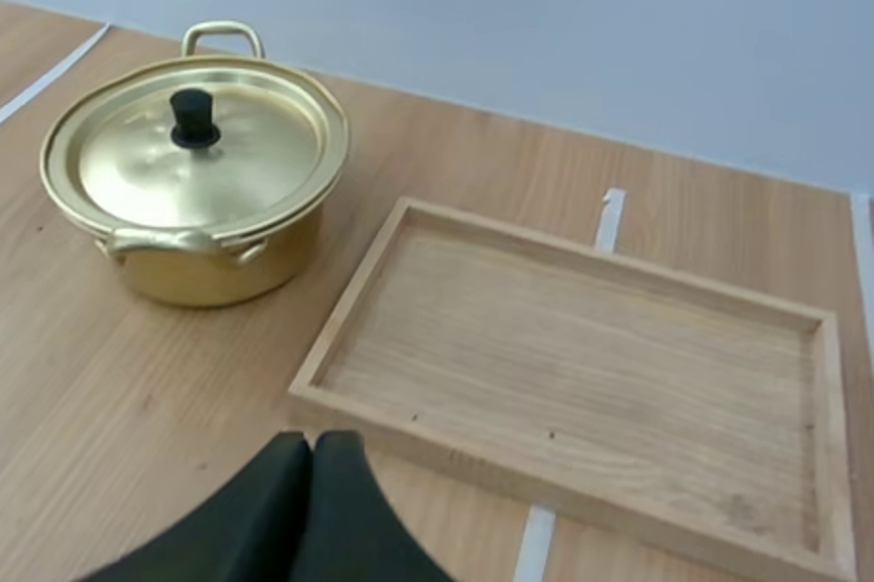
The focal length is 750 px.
Please estimate the real-world length of the wooden tray at pixel (x=651, y=401), taking its longest visible dimension.
=> 26.4 centimetres
